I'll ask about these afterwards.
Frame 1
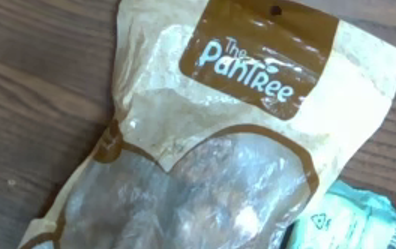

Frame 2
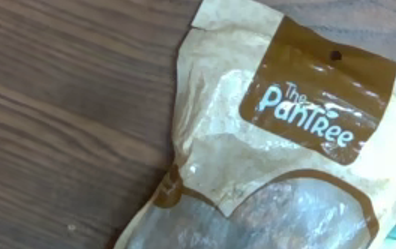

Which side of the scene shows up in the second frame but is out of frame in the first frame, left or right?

left

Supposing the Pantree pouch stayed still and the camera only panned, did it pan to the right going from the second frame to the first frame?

yes

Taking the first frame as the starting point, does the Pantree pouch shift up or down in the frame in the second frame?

down

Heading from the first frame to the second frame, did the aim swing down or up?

up

